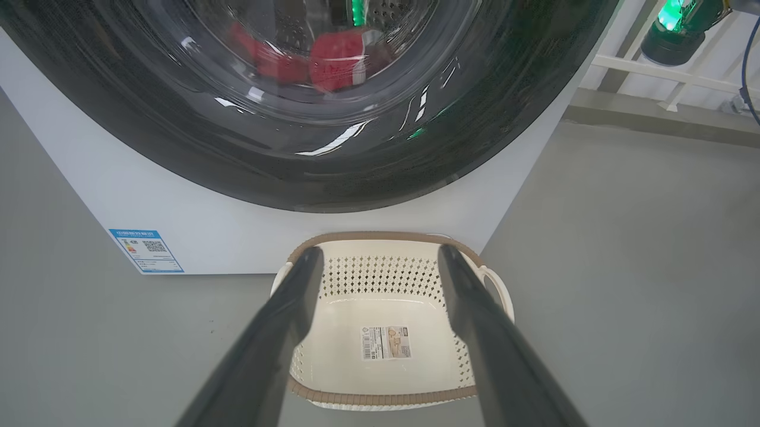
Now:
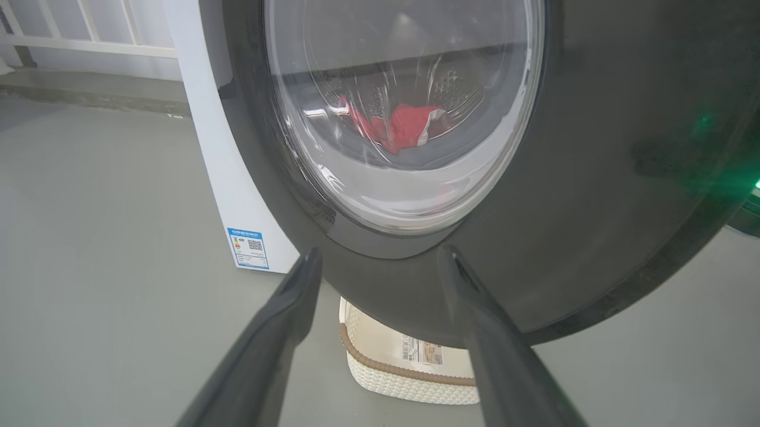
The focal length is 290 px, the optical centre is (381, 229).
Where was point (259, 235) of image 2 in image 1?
[155, 233]
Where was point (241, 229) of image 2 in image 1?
[129, 229]
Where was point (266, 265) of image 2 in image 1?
[179, 268]
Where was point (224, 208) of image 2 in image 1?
[93, 204]
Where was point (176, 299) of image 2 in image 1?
[65, 328]
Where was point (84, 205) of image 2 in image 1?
out of view
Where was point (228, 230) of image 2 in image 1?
[111, 232]
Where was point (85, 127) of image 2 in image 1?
out of view
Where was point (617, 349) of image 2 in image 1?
[592, 306]
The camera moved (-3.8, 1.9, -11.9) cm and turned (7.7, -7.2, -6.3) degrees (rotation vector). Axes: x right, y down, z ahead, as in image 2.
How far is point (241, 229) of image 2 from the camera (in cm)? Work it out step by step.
In image 1: (129, 229)
Lens distortion: too large to triangulate
Depth ≈ 56.6 cm
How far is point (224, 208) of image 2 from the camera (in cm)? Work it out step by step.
In image 1: (93, 204)
Lens distortion: too large to triangulate
Depth ≈ 53.2 cm
